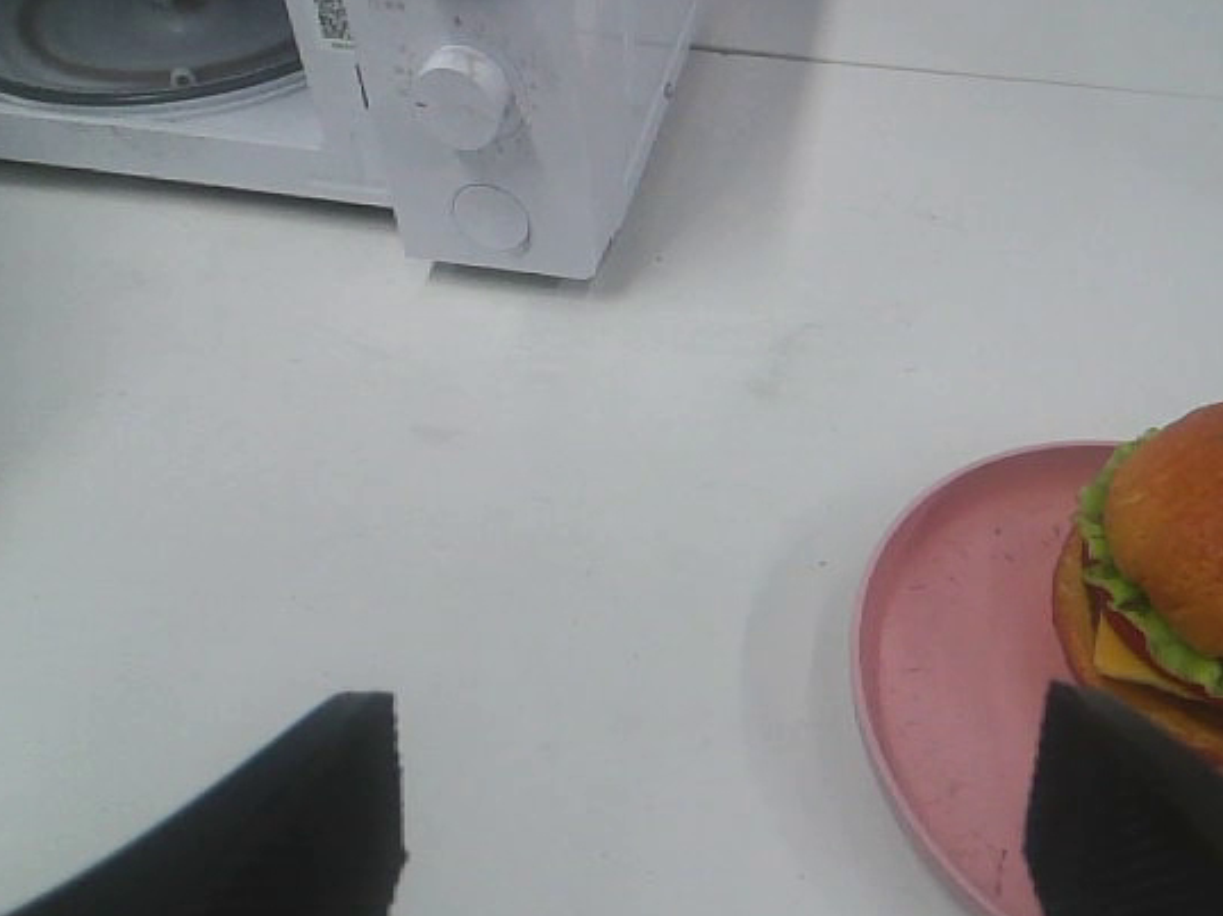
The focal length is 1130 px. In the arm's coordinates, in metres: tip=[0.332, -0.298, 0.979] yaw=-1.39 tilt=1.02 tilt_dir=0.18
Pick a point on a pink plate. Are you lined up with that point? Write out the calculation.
Pink plate: pixel (967, 658)
Spot straight below the gripper: below the picture
Offset right in the picture: about 0.099 m
Offset up in the picture: about 0.151 m
Picture right, in the arm's axes = (cos(yaw), sin(yaw)) = (cos(-1.39), sin(-1.39)) = (0.180, -0.984)
Picture up, in the arm's axes = (-sin(yaw), cos(yaw)) = (0.984, 0.180)
Move = offset right * picture right + offset up * picture up = 0.099 * (0.180, -0.984) + 0.151 * (0.984, 0.180) = (0.166, -0.070) m
Goal = tip + move = (0.332, -0.298) + (0.166, -0.070) = (0.498, -0.368) m
Length of the move = sqrt(0.166^2 + (-0.070)^2) = 0.180 m
Lined up (within 0.02 m)? 0.180 >= 0.02, so no
